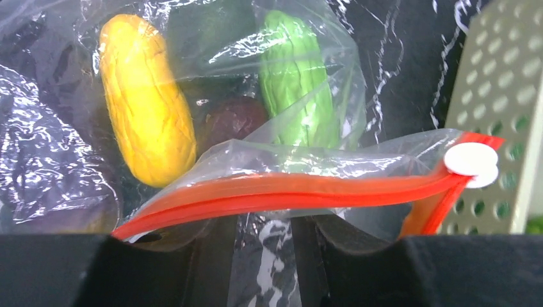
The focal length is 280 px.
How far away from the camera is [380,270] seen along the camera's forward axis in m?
0.040

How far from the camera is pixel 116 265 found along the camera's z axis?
0.038 meters

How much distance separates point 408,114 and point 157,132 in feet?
0.584

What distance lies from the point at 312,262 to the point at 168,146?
0.118m

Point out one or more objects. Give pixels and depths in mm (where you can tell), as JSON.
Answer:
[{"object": "clear crinkly zip-top bag", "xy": [57, 160]}, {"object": "white slider", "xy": [470, 160], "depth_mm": 102}]

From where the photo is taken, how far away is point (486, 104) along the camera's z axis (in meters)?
0.161

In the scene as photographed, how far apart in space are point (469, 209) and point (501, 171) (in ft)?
0.087

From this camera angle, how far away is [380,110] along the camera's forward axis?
20.7 centimetres

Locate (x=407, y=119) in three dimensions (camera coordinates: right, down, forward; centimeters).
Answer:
(10.6, -2.8, 20.7)

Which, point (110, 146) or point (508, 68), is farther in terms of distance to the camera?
point (110, 146)

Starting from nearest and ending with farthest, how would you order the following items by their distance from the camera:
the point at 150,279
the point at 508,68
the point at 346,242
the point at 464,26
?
1. the point at 150,279
2. the point at 346,242
3. the point at 508,68
4. the point at 464,26

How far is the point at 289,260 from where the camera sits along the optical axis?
0.195 meters

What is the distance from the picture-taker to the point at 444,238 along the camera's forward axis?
0.110 ft

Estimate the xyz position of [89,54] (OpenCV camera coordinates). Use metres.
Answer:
(-0.125, -0.072, 0.193)

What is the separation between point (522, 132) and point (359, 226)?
10.7cm

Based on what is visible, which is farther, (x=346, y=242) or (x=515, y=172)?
(x=515, y=172)

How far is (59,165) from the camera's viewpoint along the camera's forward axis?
7.53 inches

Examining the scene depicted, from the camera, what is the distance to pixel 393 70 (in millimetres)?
211
